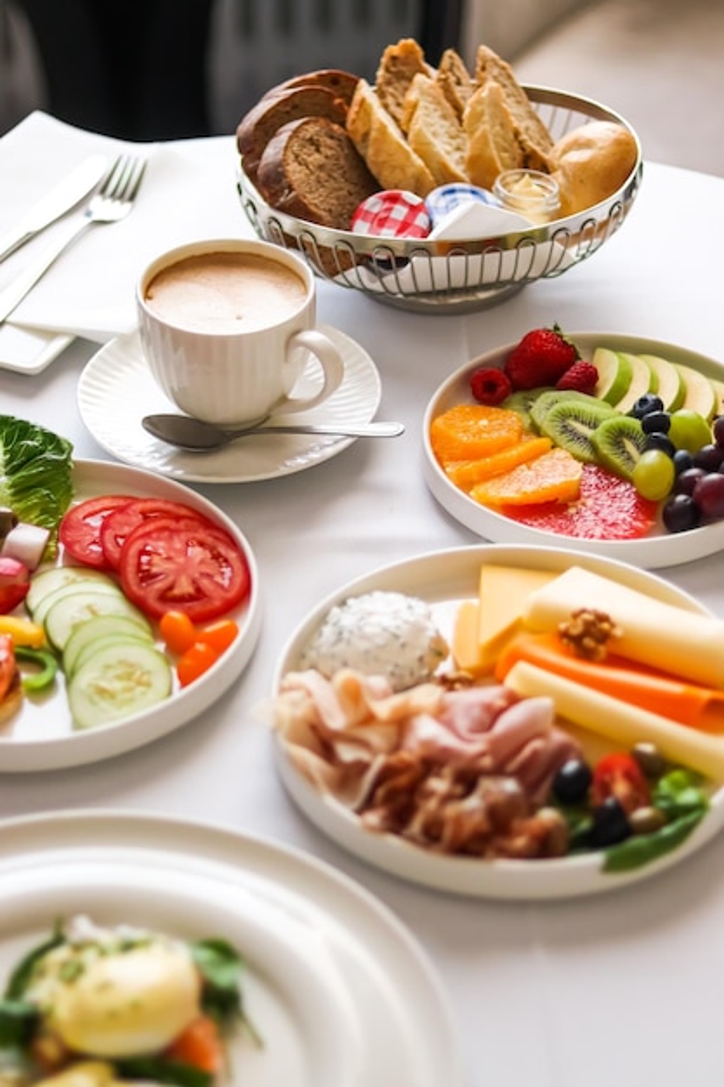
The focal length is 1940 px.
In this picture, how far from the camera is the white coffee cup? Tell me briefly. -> 0.949 m, roughly.
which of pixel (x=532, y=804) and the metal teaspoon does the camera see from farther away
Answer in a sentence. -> It would be the metal teaspoon.
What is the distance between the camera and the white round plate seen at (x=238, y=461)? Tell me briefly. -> About 0.965 m from the camera.
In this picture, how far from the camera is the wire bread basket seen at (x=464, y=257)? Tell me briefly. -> Maybe 1.018 m.
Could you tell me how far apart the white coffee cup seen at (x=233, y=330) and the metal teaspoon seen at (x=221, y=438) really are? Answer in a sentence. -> The distance is about 0.056 m.
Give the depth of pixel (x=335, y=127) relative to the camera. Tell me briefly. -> Approximately 1.111 m.
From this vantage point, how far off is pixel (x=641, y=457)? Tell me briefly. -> Approximately 0.954 m.
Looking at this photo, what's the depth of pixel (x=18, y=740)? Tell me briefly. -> Estimated at 0.800 m.
